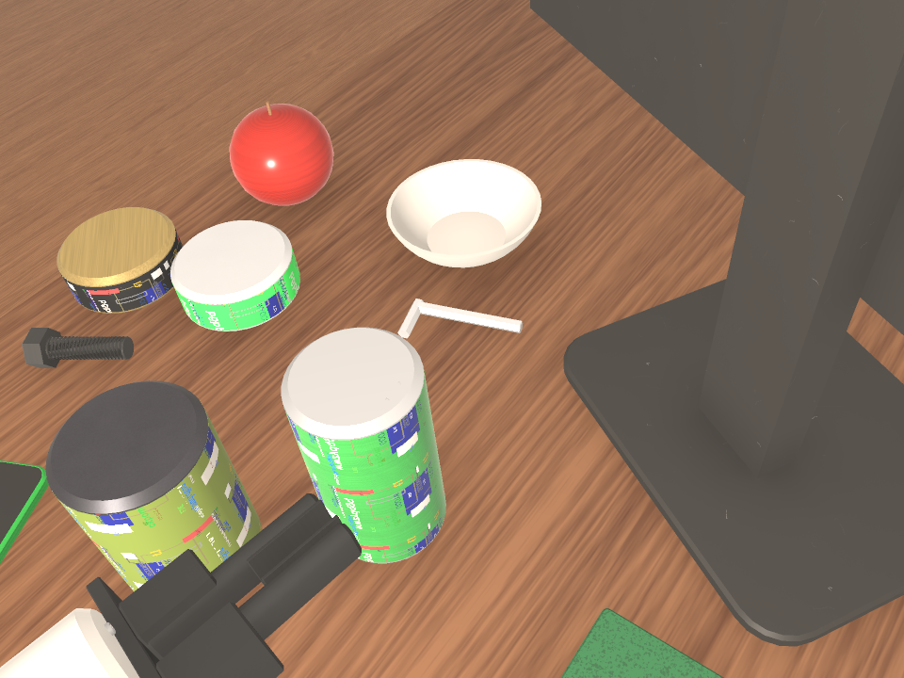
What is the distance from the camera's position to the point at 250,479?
0.489 metres

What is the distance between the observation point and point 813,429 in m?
0.468

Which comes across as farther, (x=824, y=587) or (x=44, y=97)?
(x=44, y=97)

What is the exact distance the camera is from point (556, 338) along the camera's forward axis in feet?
1.783

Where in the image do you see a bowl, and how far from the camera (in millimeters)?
(464, 212), 633 millimeters

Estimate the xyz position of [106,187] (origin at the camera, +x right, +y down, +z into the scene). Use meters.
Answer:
(-0.833, -0.365, 1.996)

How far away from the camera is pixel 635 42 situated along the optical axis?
46.0 centimetres

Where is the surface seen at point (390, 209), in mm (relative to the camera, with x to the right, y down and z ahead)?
(-44, -93, 596)

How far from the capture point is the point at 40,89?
2.345 m

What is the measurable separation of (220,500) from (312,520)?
0.092 meters

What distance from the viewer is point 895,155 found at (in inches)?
11.88

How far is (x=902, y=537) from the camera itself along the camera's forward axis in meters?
0.420

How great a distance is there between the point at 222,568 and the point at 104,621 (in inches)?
1.77

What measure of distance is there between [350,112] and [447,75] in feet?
0.333

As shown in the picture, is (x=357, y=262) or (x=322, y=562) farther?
(x=357, y=262)

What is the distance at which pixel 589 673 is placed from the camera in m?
0.371

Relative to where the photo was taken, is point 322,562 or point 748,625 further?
point 748,625

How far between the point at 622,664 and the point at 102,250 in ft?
1.455
